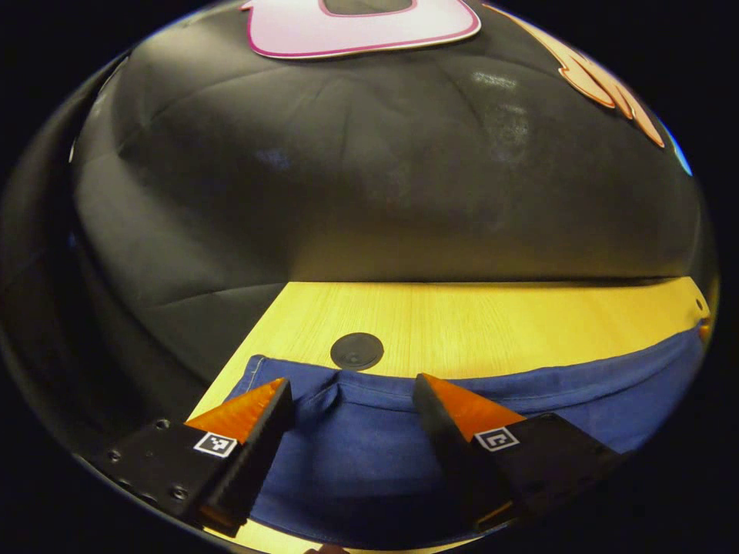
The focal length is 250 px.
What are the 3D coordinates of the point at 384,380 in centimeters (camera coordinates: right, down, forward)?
(1.3, 9.0, 17.3)

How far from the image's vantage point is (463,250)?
0.849ft

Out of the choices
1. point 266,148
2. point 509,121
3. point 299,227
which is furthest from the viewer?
point 299,227

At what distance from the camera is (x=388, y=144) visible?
20.2 cm

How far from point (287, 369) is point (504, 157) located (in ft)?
0.996

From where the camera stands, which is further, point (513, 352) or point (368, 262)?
point (368, 262)

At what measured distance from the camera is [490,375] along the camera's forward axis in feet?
0.609

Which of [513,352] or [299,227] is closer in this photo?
[513,352]

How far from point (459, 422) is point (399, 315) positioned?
179 mm

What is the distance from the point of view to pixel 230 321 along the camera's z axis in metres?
0.340

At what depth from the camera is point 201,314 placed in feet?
1.074

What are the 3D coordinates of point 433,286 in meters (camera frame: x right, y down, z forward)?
(0.080, 0.013, 0.297)

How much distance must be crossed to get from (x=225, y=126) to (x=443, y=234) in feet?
0.925

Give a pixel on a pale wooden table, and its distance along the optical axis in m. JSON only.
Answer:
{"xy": [473, 315], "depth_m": 0.249}

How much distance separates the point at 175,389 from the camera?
0.344 meters

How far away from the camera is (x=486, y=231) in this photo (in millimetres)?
241

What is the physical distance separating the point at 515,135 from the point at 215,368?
61.0 cm

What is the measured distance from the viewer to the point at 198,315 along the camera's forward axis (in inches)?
12.89
